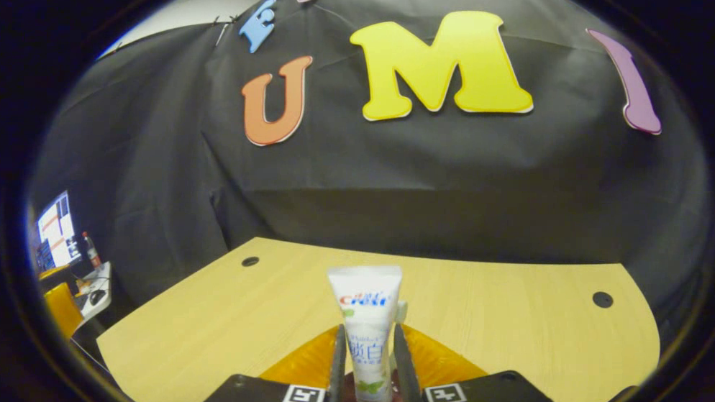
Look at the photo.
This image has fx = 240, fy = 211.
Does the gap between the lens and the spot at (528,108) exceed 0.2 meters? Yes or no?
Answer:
Yes.
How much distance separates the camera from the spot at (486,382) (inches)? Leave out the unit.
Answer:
1.9
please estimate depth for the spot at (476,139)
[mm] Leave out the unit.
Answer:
378
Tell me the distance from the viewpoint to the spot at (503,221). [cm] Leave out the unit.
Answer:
39.6
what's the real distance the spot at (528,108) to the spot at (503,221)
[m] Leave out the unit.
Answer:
0.267
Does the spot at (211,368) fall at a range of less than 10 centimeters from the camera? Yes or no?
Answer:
No.
